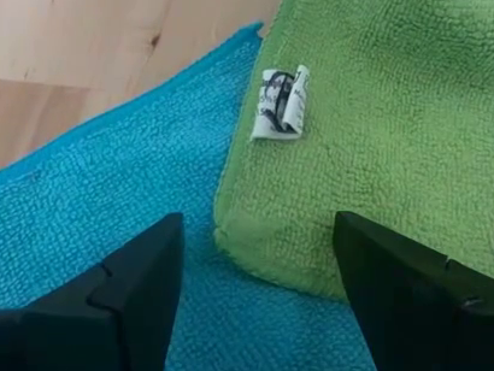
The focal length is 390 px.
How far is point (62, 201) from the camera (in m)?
0.119
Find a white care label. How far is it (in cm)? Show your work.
Location: (277, 125)
Edge pixels: (259, 100), (305, 105)
Span in the image = sqrt((305 - 259)^2 + (105 - 100)^2) = 46 px
Real span ≈ 1.5 cm
Depth = focal length * real span / span in the image = 390 * 1.5 / 46 = 12.7 cm
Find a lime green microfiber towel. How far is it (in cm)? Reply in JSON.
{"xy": [443, 31], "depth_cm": 13.2}
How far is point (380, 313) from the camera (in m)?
0.082
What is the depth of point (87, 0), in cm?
15.9
